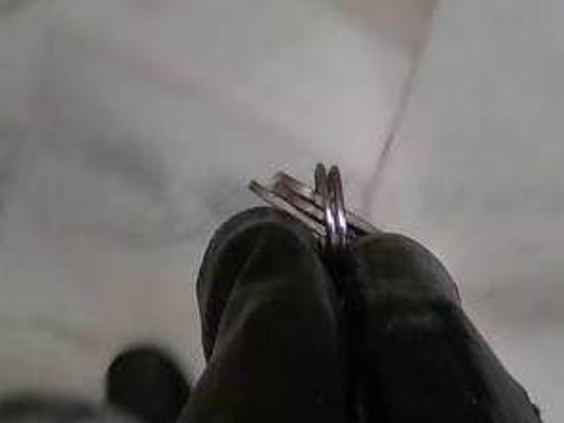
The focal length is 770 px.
Question: what is distance of the spot at pixel (380, 105) to the camera
Report lengths in mm.
Answer: 643 millimetres

Question: Please tell me the depth of the spot at pixel (44, 84) as seen from the camera. Report lengths in mm.
Answer: 641 millimetres

Question: depth of the spot at pixel (437, 21)
Report lengths in mm.
Answer: 644 millimetres

Question: Work out how far the spot at pixel (207, 131) is from the spot at pixel (44, 84). Report lengths in mm.
Answer: 140 millimetres

Question: distance from camera to the spot at pixel (206, 112) (mm)?
Answer: 641 millimetres

Question: For the log: distance between the spot at pixel (73, 177) and the spot at pixel (437, 21) (mm)?
Answer: 333 millimetres

Question: Estimate depth: the spot at pixel (99, 370). Report lengths in mm.
Answer: 638 millimetres

